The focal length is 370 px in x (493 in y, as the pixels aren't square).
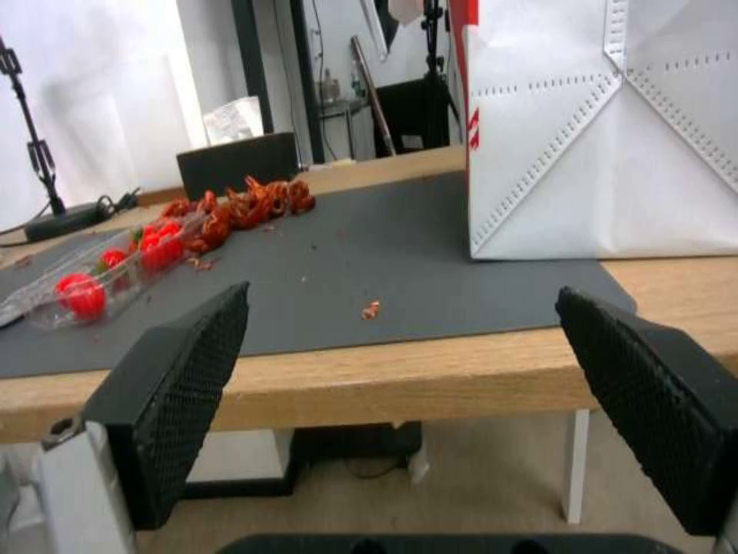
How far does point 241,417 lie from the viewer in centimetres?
21.7

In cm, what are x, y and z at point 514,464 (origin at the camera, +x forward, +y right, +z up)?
(111.4, 43.1, -41.4)

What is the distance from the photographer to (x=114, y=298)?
1.130ft

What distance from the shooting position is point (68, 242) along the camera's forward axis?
2.125 feet

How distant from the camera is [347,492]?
112.4 cm

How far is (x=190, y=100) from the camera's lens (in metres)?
0.824

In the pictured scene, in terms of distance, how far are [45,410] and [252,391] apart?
14.7 centimetres

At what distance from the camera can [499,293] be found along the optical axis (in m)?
0.248

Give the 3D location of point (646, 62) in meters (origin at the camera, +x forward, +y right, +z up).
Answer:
(0.227, 0.169, 0.101)

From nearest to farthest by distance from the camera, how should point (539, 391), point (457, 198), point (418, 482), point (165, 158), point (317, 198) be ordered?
point (539, 391) < point (457, 198) < point (317, 198) < point (165, 158) < point (418, 482)

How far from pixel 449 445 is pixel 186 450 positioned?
121.8cm

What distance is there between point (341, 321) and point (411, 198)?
0.264 m

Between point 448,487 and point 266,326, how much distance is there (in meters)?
0.975

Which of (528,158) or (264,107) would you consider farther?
(264,107)

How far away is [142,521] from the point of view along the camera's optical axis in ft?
0.237

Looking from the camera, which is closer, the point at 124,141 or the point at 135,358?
the point at 135,358

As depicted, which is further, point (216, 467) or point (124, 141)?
point (216, 467)

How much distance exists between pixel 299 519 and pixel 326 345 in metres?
0.993

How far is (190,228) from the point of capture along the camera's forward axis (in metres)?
0.445

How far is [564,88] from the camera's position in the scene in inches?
9.56

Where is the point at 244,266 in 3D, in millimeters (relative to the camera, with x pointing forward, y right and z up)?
(387, -131, 11)

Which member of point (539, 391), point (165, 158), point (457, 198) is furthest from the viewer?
point (165, 158)

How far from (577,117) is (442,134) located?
2212 millimetres
